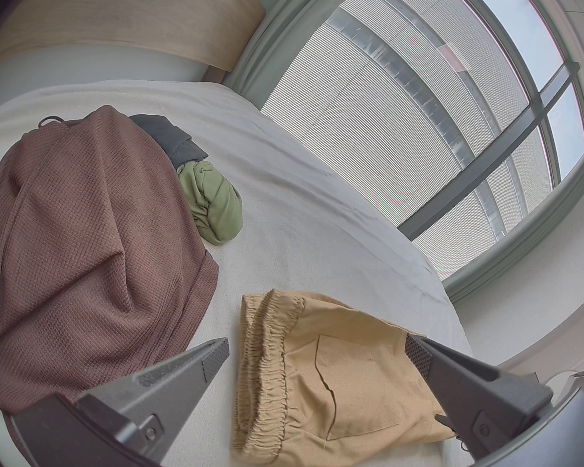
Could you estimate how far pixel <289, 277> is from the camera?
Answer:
About 0.282 meters
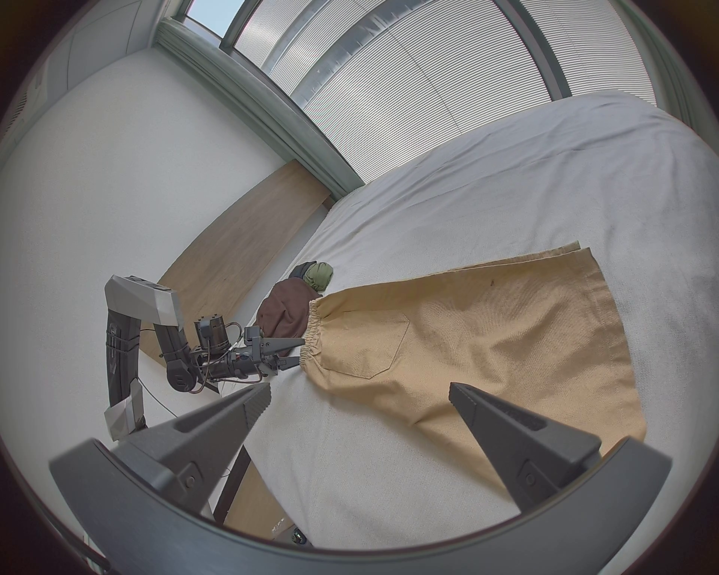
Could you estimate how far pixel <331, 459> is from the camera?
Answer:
About 0.221 meters
